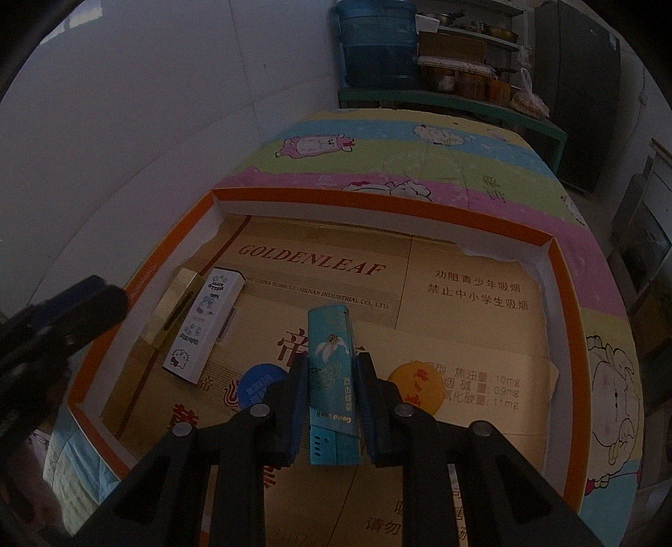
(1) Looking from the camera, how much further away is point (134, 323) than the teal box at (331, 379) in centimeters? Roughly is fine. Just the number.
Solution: 4
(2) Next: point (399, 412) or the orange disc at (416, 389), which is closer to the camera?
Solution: point (399, 412)
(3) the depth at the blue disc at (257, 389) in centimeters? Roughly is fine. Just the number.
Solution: 11
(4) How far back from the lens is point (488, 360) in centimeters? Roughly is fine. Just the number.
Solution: 12
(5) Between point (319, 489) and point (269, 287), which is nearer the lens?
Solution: point (319, 489)
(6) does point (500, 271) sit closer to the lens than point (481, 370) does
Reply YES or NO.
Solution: NO
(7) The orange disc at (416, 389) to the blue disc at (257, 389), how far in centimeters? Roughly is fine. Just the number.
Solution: 7
